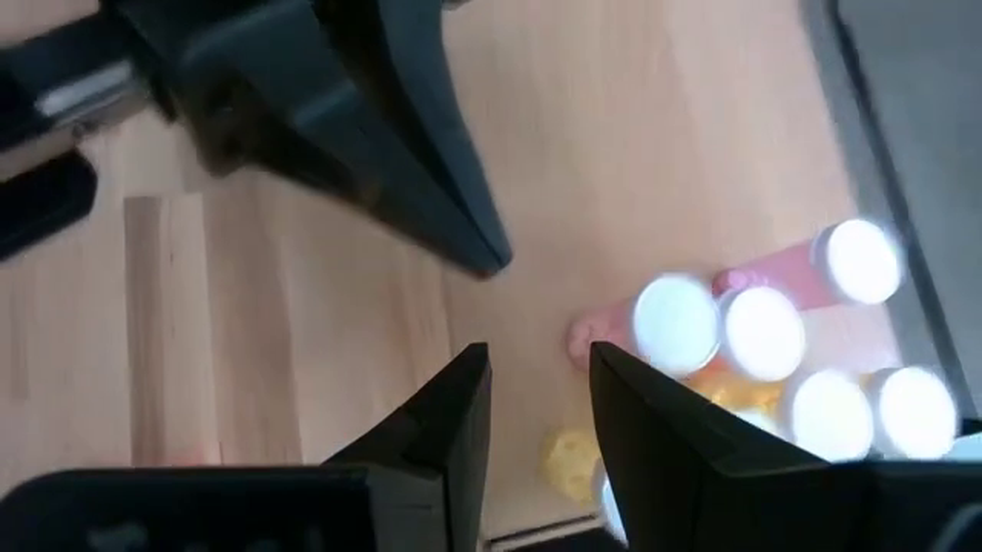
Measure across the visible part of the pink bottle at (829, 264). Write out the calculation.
Real size ≈ 6.1 cm
Edge pixels: (722, 272), (903, 259)
Size in pixels = √((903 − 722)² + (272 − 259)²) = 181 px
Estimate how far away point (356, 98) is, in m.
0.11
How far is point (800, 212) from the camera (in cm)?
22.2
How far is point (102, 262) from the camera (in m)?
0.29
